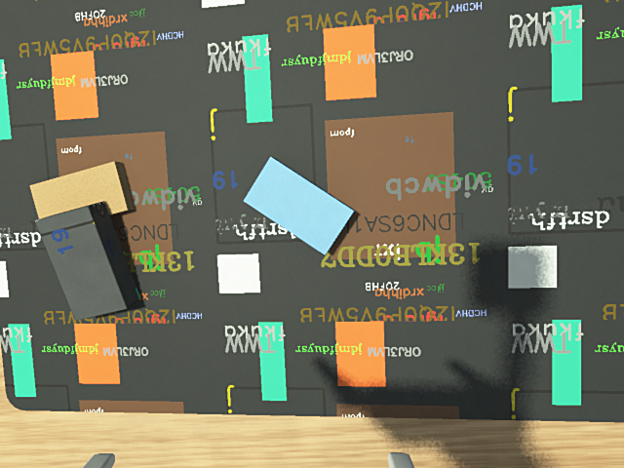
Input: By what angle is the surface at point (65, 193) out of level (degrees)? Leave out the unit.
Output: 0
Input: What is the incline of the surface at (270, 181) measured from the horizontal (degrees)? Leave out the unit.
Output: 0
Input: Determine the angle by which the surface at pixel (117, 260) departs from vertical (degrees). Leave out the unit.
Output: 0
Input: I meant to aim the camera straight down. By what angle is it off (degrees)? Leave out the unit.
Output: 9
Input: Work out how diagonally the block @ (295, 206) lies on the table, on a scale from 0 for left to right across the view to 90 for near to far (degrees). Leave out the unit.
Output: 33
